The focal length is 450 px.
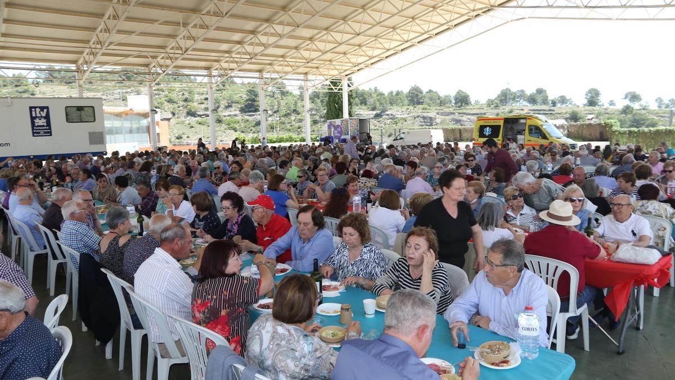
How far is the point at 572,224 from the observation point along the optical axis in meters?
3.23

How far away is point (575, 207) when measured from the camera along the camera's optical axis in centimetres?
438

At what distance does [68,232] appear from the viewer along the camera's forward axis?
412 cm

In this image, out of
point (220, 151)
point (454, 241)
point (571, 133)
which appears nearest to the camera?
point (454, 241)

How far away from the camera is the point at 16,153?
13.6 meters

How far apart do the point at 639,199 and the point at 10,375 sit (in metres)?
6.16

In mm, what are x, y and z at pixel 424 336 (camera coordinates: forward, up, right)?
(1646, -538, 320)

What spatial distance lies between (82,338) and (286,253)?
2.01 meters

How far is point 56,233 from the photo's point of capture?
5.13m

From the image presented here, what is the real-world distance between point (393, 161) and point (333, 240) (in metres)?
6.78

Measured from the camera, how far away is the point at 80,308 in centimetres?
377

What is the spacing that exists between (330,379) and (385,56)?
2280cm

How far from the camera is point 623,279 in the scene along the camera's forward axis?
3.38 metres

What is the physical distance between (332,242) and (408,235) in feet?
2.97

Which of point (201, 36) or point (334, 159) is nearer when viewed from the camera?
point (334, 159)

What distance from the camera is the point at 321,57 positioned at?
22.2 metres

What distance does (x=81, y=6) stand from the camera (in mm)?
12703

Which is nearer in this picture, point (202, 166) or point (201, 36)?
point (202, 166)

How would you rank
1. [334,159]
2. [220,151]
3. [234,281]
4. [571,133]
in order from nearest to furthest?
[234,281] < [334,159] < [220,151] < [571,133]

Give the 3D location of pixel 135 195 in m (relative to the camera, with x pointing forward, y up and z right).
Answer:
(6.67, -0.08, -3.01)

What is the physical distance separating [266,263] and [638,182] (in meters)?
5.28

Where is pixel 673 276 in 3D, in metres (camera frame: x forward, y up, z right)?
(4.74, -0.91, 3.56)

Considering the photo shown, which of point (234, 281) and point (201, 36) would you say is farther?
point (201, 36)
